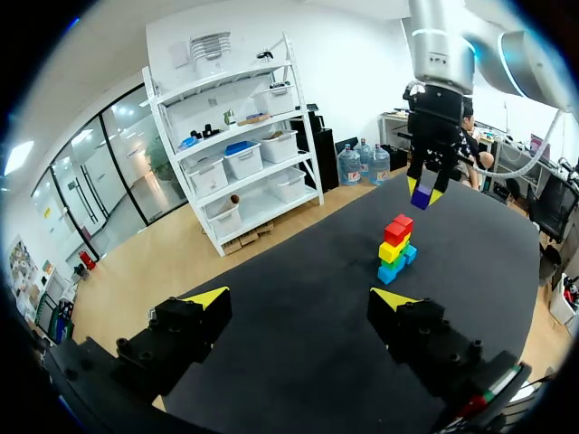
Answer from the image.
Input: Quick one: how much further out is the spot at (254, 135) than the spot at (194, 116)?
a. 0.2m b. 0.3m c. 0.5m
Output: b
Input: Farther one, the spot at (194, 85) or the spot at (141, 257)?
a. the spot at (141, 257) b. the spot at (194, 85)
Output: a
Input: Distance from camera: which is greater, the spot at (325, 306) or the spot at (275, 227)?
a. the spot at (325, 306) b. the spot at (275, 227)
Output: b
